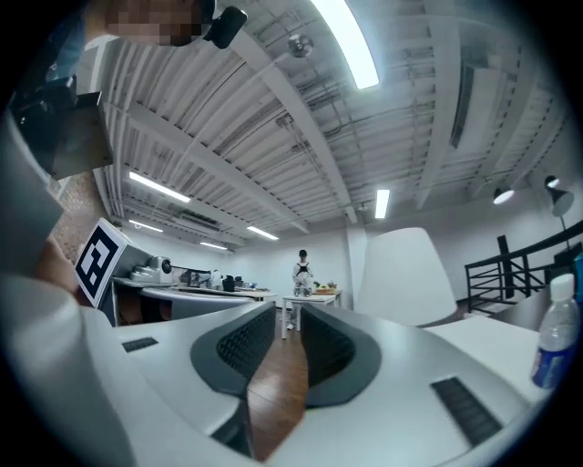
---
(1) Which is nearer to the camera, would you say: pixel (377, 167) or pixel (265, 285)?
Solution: Pixel (377, 167)
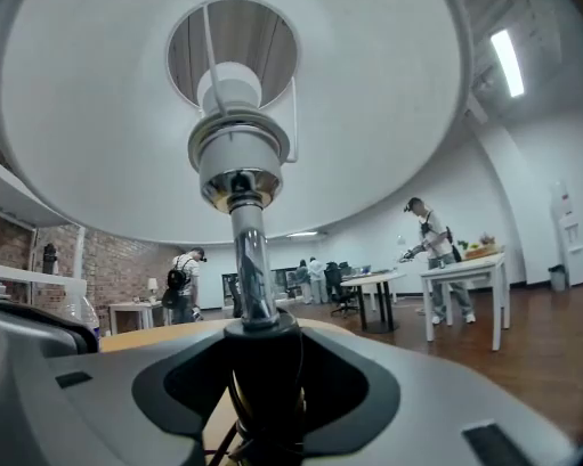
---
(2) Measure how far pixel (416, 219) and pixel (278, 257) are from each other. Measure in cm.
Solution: 383 cm
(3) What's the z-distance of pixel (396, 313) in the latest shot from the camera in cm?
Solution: 244 cm
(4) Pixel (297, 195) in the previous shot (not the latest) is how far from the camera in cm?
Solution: 300 cm
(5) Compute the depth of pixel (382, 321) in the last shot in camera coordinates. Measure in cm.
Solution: 224 cm
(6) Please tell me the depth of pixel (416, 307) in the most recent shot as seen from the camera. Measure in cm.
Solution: 250 cm
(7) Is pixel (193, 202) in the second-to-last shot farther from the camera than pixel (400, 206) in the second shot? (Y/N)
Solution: N
